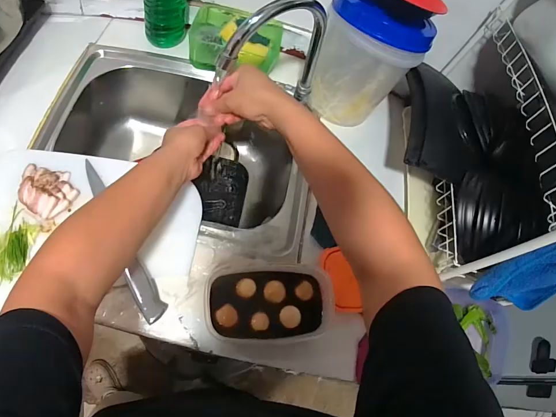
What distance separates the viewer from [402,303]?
301 mm

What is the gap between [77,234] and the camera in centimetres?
26.7

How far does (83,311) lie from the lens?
0.817 feet

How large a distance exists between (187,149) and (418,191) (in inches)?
17.13

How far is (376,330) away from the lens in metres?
0.302

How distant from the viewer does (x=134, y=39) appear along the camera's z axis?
0.618 metres

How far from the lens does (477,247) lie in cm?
48.4

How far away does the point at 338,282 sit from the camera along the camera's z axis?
0.492 meters

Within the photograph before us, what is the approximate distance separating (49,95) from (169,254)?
14.72 inches

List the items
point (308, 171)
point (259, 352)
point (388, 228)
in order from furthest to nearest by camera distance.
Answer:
point (259, 352)
point (308, 171)
point (388, 228)

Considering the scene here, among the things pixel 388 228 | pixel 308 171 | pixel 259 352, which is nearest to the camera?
pixel 388 228

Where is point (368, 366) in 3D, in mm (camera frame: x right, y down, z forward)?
(86, 138, 288)

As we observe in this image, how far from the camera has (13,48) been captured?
1.655 ft

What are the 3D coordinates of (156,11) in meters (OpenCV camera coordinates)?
(-0.199, -0.366, 0.543)

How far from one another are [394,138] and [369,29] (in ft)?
0.843

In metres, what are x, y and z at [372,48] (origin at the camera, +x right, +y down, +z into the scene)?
(0.149, -0.241, 0.483)

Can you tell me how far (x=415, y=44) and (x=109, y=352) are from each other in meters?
1.326

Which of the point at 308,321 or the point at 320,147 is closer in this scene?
the point at 320,147

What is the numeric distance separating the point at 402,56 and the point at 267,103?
0.264m

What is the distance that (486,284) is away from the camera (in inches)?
17.41

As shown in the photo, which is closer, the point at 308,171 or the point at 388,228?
the point at 388,228

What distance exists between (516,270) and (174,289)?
1.582 ft

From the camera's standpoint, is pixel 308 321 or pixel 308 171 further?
pixel 308 321
